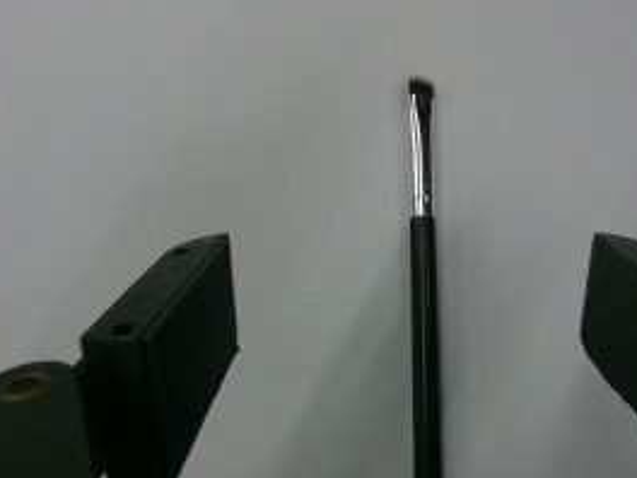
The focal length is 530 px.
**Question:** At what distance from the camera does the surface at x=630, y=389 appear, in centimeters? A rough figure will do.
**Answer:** roughly 8 centimeters

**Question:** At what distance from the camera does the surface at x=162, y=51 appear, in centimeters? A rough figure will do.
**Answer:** roughly 20 centimeters

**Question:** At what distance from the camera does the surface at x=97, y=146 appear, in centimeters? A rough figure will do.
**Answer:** roughly 19 centimeters

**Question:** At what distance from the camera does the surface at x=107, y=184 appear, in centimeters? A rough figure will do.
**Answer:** roughly 18 centimeters

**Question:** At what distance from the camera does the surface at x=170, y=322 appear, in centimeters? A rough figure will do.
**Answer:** roughly 8 centimeters

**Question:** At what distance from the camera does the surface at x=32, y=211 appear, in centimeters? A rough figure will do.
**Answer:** roughly 18 centimeters

